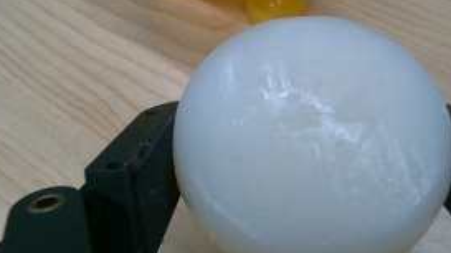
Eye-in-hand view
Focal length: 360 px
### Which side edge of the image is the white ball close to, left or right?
right

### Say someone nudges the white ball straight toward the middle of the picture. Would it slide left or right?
left

